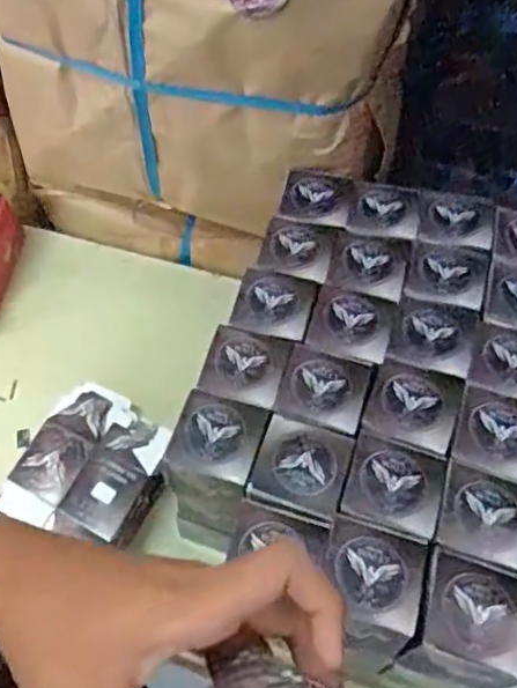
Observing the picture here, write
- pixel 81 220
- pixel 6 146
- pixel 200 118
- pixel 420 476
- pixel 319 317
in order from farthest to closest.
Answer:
1. pixel 81 220
2. pixel 6 146
3. pixel 200 118
4. pixel 319 317
5. pixel 420 476

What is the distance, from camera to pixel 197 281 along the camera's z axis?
78.8 cm

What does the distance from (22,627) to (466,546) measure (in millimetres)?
286

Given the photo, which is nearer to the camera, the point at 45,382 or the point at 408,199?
the point at 408,199

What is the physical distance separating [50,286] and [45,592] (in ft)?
1.820

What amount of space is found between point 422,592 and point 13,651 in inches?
10.10

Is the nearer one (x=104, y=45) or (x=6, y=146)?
(x=104, y=45)

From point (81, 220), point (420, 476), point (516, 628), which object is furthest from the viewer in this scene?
point (81, 220)

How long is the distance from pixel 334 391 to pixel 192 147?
0.910 ft

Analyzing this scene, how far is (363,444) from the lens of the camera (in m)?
0.480

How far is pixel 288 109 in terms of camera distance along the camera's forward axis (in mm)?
559

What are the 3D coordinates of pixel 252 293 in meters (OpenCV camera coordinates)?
(-0.006, -0.043, 0.546)

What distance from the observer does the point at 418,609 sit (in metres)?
0.428

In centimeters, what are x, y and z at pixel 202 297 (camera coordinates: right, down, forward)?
(-6.6, -5.5, 77.8)

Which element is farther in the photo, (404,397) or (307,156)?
(307,156)

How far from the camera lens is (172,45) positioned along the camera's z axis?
52.4 centimetres

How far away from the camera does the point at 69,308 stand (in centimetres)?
78.1

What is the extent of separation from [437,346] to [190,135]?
0.289 m

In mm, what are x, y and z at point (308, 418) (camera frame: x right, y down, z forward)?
(33, 51, 488)

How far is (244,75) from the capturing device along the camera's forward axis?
53.5 cm

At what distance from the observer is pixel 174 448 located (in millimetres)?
473

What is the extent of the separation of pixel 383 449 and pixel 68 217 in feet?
1.675

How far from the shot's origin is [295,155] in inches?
23.76
